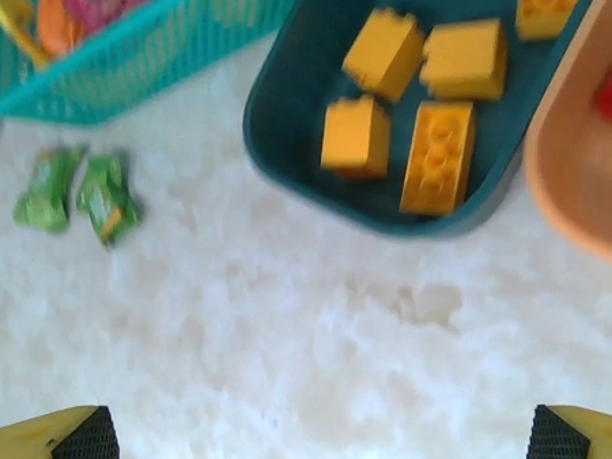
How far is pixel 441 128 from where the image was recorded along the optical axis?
31.2 cm

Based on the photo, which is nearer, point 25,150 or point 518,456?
point 518,456

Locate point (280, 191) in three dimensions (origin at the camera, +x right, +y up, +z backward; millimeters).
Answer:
(-18, 27, -386)

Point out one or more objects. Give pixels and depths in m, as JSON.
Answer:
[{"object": "table", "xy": [335, 349], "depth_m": 0.338}]

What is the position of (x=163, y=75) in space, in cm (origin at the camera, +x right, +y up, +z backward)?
(-11.6, 12.5, -43.9)

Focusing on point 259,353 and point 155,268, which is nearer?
point 259,353

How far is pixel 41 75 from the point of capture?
378 mm

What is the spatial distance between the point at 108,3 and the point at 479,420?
38.7cm

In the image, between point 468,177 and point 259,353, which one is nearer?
point 468,177

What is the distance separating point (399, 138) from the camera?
0.34m

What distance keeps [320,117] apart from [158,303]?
0.19 metres

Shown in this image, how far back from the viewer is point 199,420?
376 mm

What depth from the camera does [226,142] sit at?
42.3cm

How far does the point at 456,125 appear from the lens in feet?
1.01

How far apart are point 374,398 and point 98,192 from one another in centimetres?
28.7

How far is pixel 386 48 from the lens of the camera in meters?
0.33

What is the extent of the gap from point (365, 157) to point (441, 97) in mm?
65

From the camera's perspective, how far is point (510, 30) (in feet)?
1.06
